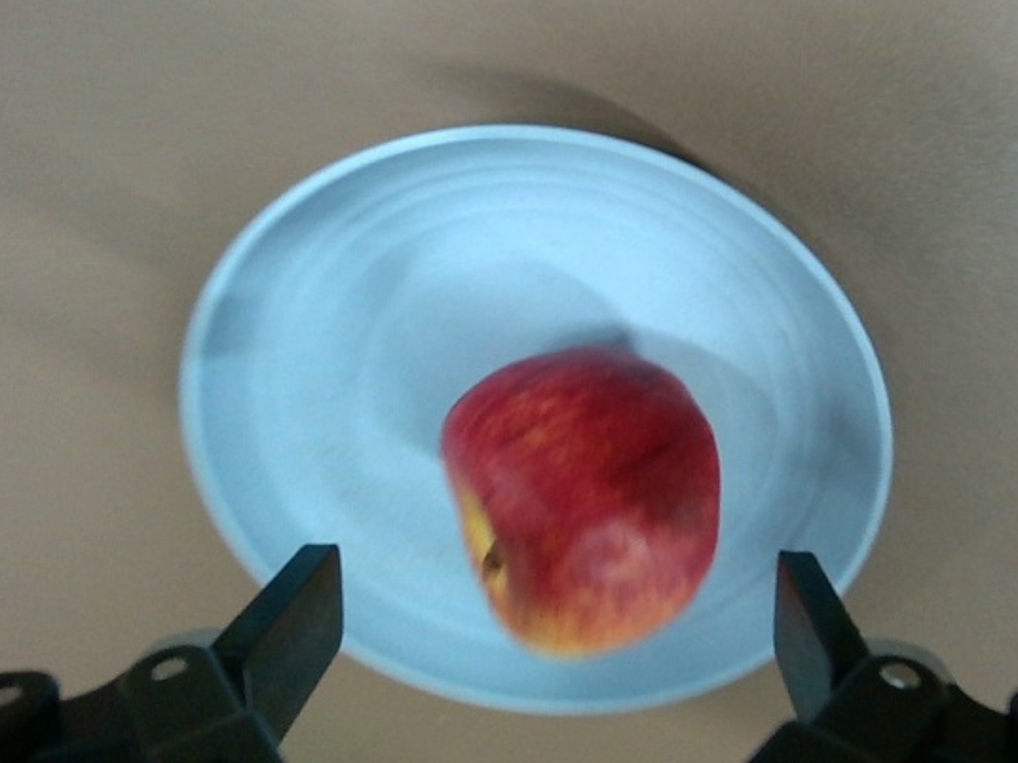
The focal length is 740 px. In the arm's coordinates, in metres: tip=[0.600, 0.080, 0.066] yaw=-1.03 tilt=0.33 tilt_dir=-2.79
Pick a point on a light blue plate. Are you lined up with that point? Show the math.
Light blue plate: at (437, 259)
Spot straight below the gripper: (559, 593)
Error right in the picture: about -0.039 m
Error up in the picture: about 0.056 m
Picture right, in the arm's axes = (cos(yaw), sin(yaw)) = (cos(-1.03), sin(-1.03)) = (0.515, -0.857)
Picture up, in the arm's axes = (-sin(yaw), cos(yaw)) = (0.857, 0.515)
Move = error right * picture right + error up * picture up = -0.039 * (0.515, -0.857) + 0.056 * (0.857, 0.515) = (0.028, 0.062) m
Goal = tip + move = (0.600, 0.080) + (0.028, 0.062) = (0.628, 0.142) m
Length of the move = sqrt(0.028^2 + 0.062^2) = 0.068 m
Lined up (within 0.02 m)? 0.068 >= 0.02, so no
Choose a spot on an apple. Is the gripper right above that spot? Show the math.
Apple: at (582, 454)
Spot straight below the gripper: (559, 593)
Error right in the picture: about 0.005 m
Error up in the picture: about 0.031 m
Picture right, in the arm's axes = (cos(yaw), sin(yaw)) = (cos(-1.03), sin(-1.03)) = (0.515, -0.857)
Picture up, in the arm's axes = (-sin(yaw), cos(yaw)) = (0.857, 0.515)
Move = error right * picture right + error up * picture up = 0.005 * (0.515, -0.857) + 0.031 * (0.857, 0.515) = (0.029, 0.012) m
Goal = tip + move = (0.600, 0.080) + (0.029, 0.012) = (0.629, 0.092) m
Length of the move = sqrt(0.029^2 + 0.012^2) = 0.031 m
Lined up (within 0.02 m)? 0.031 >= 0.02, so no
